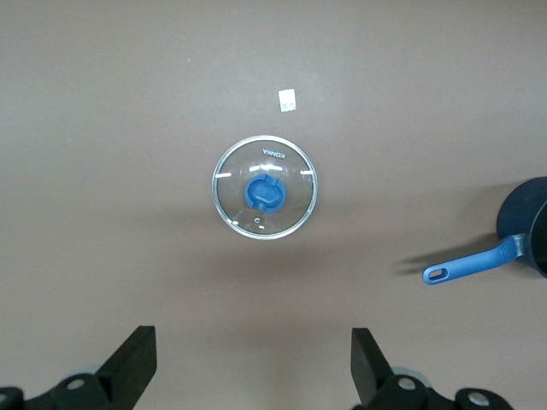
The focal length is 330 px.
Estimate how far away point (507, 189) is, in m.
0.562
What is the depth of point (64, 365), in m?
0.603
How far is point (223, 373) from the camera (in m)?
0.615
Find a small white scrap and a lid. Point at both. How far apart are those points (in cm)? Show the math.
Small white scrap: pixel (287, 100), depth ≈ 52.4 cm
Lid: pixel (265, 178), depth ≈ 49.8 cm
Gap in the image plane ≈ 13.2 cm
Depth gap = 52.4 - 49.8 = 2.6 cm
Straight-line distance = √(gap in the image plane² + depth gap²) = √(13.2² + 2.6²) = 13.5 cm
